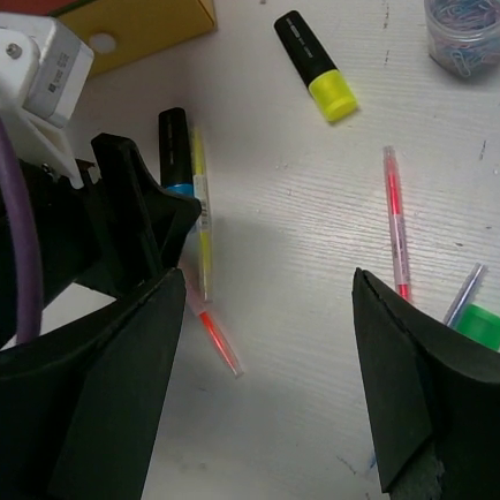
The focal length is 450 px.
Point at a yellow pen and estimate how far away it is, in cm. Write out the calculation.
Pixel: (198, 151)
Edge pixels: (197, 129), (208, 301)
Span in pixels = √((208 - 197)² + (301 - 129)²) = 172 px
Physical span ≈ 14.5 cm
Distance = focal length × physical span / span in pixels = 450 × 14.5 / 172 = 37.9 cm
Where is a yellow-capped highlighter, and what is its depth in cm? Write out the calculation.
Pixel: (322, 76)
Edge pixels: (299, 74), (328, 57)
Span in pixels = √((328 - 299)² + (74 - 57)²) = 34 px
Physical span ≈ 2.6 cm
Distance = focal length × physical span / span in pixels = 450 × 2.6 / 34 = 34.4 cm
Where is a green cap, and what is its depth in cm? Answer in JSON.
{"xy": [485, 327], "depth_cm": 27.2}
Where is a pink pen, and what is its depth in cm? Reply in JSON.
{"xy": [398, 235], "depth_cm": 31.0}
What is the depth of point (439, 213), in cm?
30.9
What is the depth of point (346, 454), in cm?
29.1
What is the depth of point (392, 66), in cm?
34.5
